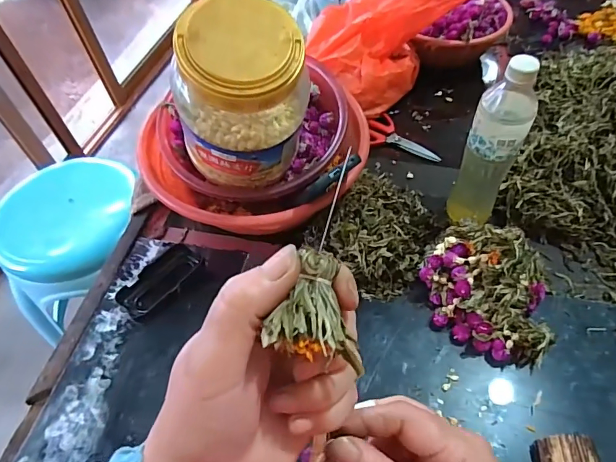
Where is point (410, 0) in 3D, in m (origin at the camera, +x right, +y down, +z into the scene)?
(0.165, -0.366, 0.694)

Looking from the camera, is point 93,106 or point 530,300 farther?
point 93,106

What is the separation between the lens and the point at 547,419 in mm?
431

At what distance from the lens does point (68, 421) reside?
463 millimetres

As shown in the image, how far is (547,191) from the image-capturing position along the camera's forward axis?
56.9 centimetres

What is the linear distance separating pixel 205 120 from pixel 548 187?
0.451 meters

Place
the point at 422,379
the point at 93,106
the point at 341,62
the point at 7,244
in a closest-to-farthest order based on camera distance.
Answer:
the point at 422,379
the point at 341,62
the point at 7,244
the point at 93,106

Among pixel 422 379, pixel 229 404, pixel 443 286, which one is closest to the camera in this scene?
pixel 229 404

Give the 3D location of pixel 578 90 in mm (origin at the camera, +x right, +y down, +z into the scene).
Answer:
(445, -230, 694)

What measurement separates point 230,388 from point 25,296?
85.7cm

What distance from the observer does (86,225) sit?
893 mm

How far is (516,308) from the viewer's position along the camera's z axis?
0.479 meters

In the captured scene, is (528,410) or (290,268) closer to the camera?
(290,268)

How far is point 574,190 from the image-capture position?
1.837 feet

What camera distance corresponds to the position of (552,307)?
512 millimetres

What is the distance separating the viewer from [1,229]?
34.16 inches

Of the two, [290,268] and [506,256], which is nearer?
[290,268]

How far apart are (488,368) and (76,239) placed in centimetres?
78.6

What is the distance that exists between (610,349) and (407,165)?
1.215ft

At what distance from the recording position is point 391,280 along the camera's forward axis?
52.6 cm

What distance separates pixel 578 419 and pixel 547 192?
28.9cm

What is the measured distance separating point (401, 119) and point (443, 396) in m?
0.474

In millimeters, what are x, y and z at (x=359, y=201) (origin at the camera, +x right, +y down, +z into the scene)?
(67, -37, 560)
